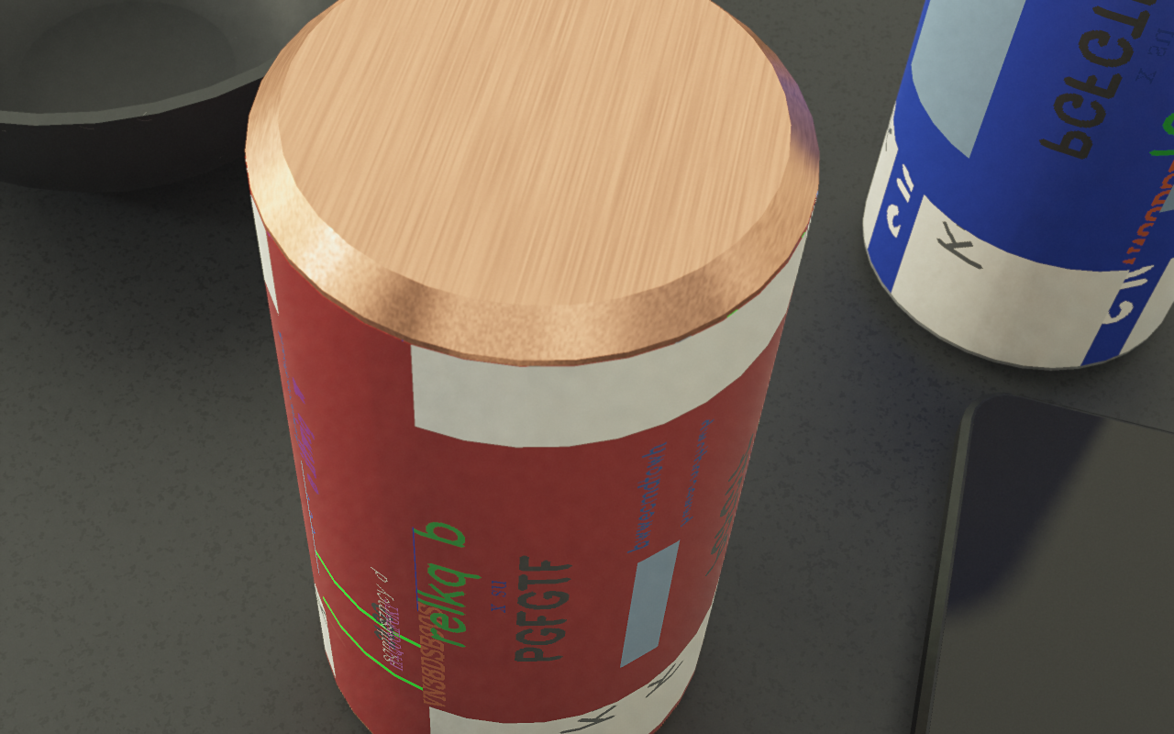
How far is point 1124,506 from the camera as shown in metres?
0.285

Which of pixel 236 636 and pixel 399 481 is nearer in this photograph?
pixel 399 481

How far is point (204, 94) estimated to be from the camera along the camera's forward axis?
0.924 feet

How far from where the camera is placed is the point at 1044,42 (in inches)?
9.92

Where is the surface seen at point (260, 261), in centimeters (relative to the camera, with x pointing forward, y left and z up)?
(31.9, 6.7, 2.2)

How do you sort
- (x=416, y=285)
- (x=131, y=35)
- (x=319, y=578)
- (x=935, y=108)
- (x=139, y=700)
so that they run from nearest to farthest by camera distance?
(x=416, y=285)
(x=319, y=578)
(x=139, y=700)
(x=935, y=108)
(x=131, y=35)

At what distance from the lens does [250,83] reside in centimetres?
28.5

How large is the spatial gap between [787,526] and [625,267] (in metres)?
0.136

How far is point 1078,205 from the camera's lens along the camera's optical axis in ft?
0.893

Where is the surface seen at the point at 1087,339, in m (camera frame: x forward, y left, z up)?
(0.301, -0.097, 0.005)

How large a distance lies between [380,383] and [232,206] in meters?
0.170

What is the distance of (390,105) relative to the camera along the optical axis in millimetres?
175

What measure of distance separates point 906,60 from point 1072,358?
0.097 m

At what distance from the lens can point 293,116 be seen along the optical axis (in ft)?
0.567

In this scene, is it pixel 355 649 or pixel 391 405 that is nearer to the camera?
pixel 391 405

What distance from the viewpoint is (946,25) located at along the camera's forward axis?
27.2 centimetres

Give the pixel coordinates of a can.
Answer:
(525, 340)

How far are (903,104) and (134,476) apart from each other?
16.1 centimetres
